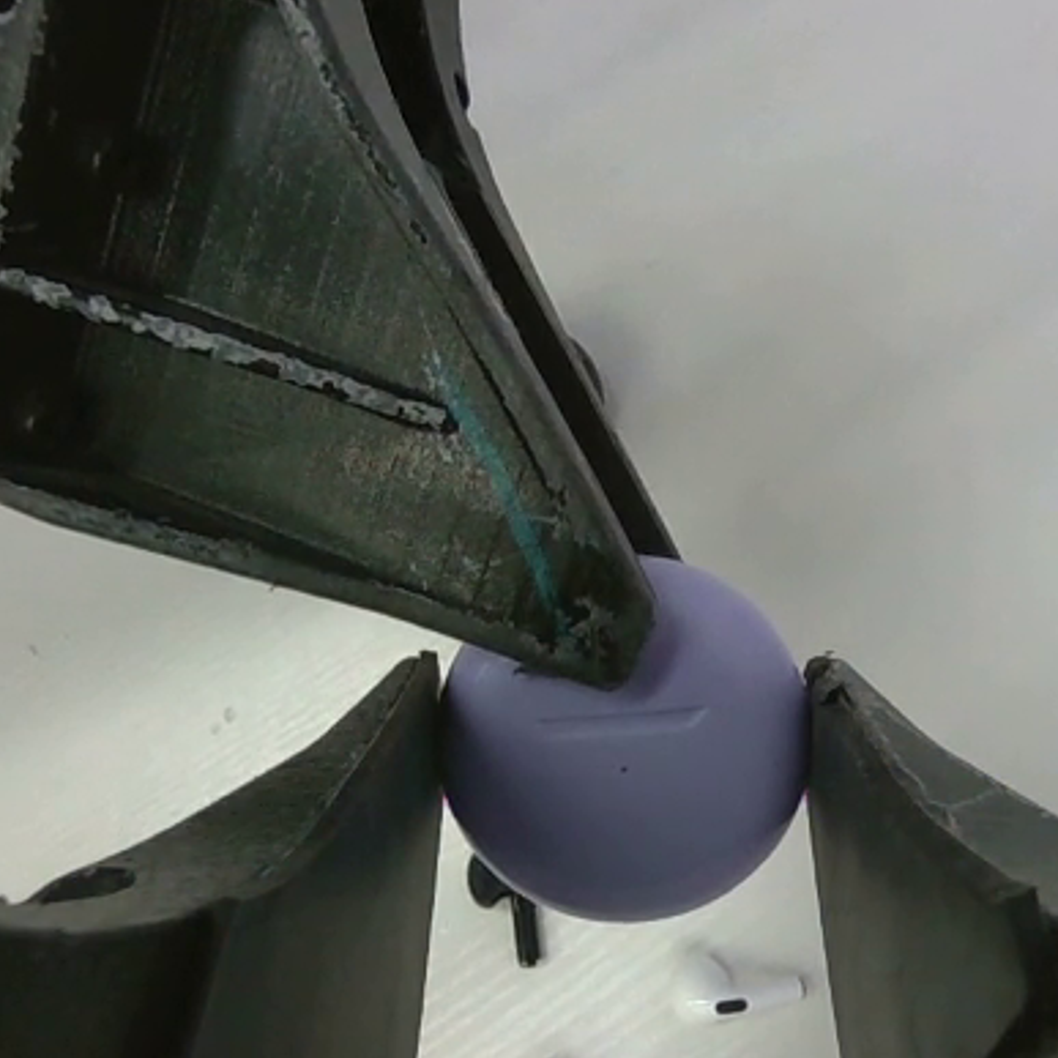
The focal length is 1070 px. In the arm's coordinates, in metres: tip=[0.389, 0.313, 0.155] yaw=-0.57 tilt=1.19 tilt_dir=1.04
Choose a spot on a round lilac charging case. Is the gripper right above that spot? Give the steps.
Round lilac charging case: pixel (624, 780)
Where the gripper would land: (632, 679)
Error right in the image ≈ 0.001 m
Error up in the image ≈ -0.015 m
Image right, in the arm's axes = (cos(yaw), sin(yaw)) = (cos(-0.57), sin(-0.57)) = (0.842, -0.540)
Image up, in the arm's axes = (-sin(yaw), cos(yaw)) = (0.540, 0.842)
Move = error right * image right + error up * image up = 0.001 * (0.842, -0.540) + (-0.015) * (0.540, 0.842) = (-0.007, -0.013) m
Goal = tip + move = (0.389, 0.313) + (-0.007, -0.013) = (0.382, 0.300) m
Distance to move = sqrt((-0.007)^2 + (-0.013)^2) = 0.015 m
Lined up (within 0.02 m)? 0.015 < 0.02, so yes
